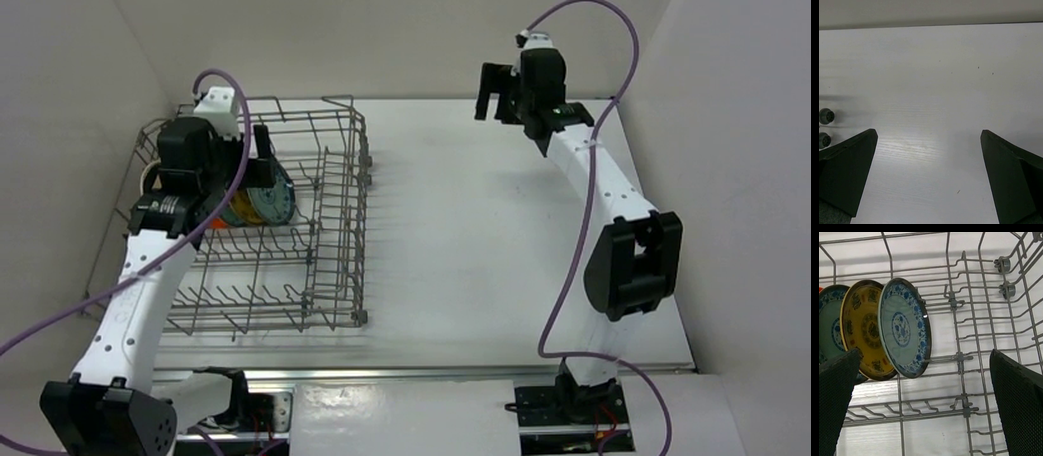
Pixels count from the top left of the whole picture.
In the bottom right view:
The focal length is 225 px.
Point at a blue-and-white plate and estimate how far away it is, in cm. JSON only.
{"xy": [903, 325], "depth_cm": 34.6}
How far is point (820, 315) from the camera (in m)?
0.30
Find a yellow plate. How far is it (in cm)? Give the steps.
Position in the image: (866, 328)
Endpoints: (857, 282), (872, 379)
Span in the image = √((872 − 857)² + (379 − 282)²) = 98 px
Real span ≈ 13.4 cm
Distance from the camera = focal length × real span / span in the image = 225 × 13.4 / 98 = 30.8 cm
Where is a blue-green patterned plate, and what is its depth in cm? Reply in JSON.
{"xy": [826, 325], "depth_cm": 31.0}
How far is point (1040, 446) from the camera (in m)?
0.08
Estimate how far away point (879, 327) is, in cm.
27.2
